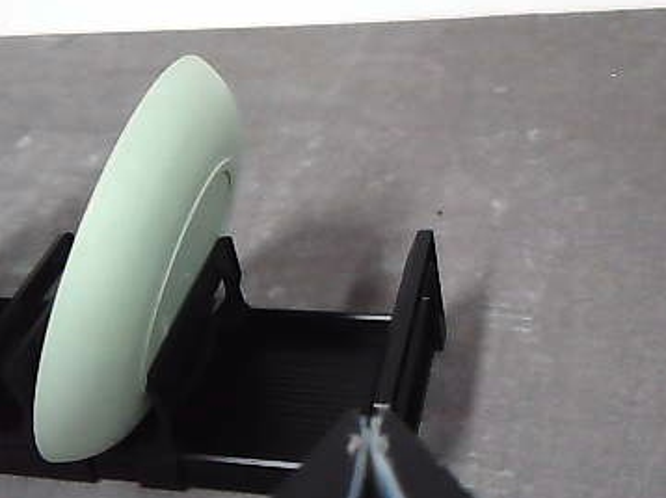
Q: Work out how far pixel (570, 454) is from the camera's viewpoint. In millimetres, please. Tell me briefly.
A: Around 401 mm.
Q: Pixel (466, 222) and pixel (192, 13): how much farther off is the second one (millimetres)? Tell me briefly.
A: Depth difference is 299 mm.
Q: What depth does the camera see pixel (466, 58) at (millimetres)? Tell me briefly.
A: That's 718 mm.
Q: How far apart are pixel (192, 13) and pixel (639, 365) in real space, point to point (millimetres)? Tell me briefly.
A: Roughly 592 mm.
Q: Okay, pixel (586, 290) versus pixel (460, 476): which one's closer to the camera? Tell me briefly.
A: Going with pixel (460, 476).
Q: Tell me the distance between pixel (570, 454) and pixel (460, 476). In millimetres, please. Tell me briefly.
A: Best guess: 55 mm.
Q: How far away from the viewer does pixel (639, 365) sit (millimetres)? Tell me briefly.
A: Approximately 435 mm.
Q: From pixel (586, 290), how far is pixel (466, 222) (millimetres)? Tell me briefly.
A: 100 mm or so.
